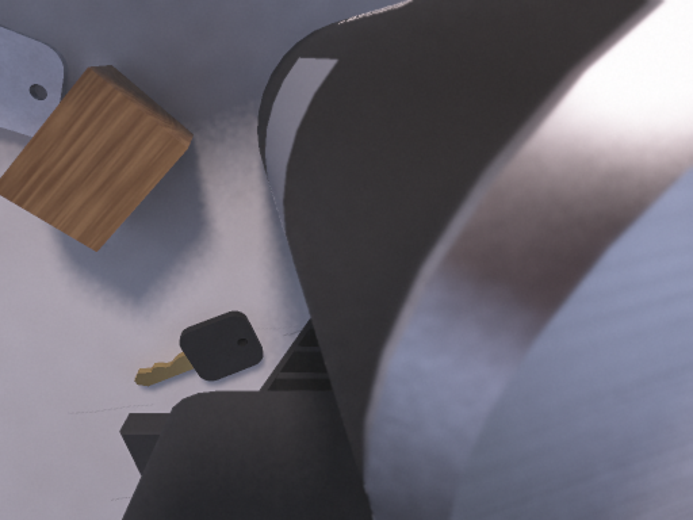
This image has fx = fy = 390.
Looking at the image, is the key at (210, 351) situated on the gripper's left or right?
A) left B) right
A
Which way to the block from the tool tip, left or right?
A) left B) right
A
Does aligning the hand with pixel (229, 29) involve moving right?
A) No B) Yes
A
